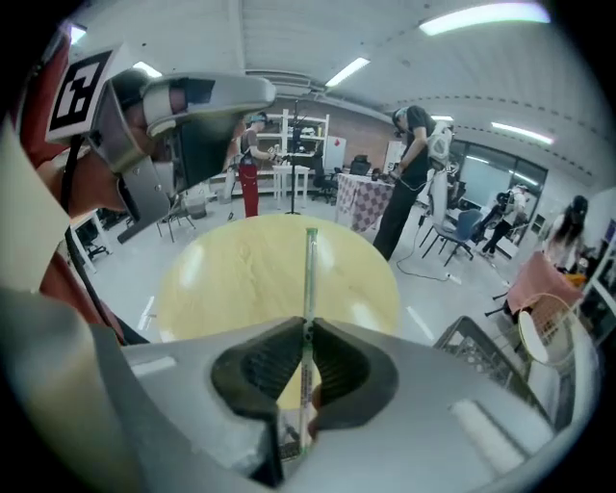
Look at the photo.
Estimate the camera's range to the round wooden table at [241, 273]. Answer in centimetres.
around 32.0 centimetres
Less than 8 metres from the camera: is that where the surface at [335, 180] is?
yes
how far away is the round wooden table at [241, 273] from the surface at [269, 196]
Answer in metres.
around 3.395 metres
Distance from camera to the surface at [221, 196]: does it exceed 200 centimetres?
yes
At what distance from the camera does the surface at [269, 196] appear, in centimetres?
around 337.1 centimetres
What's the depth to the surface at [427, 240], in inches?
around 82.0 inches
